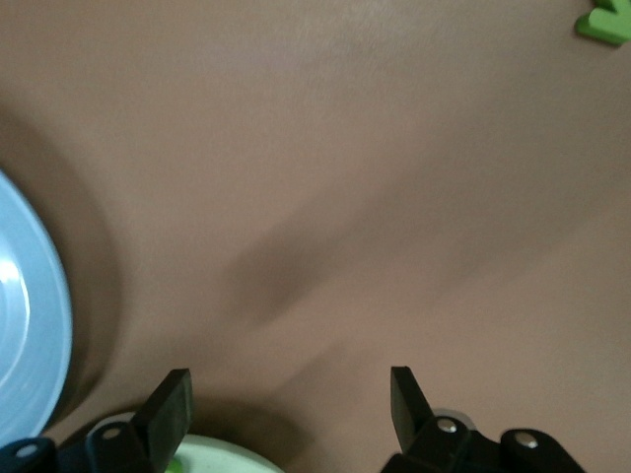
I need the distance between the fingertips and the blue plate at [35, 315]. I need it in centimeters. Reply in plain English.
The gap is 12.6 cm.
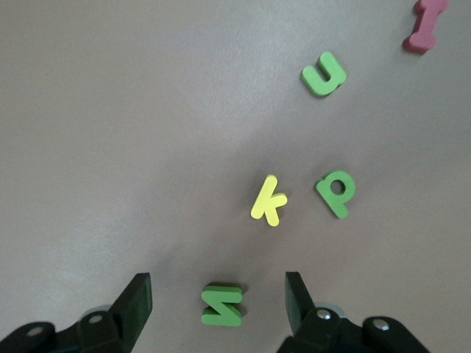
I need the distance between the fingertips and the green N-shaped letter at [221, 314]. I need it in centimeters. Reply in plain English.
The gap is 7.5 cm.
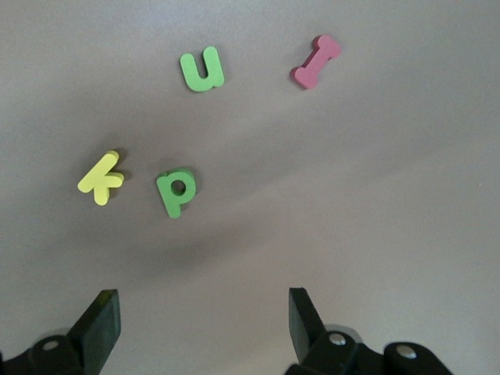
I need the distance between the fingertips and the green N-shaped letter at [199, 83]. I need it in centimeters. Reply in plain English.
The gap is 12.3 cm.
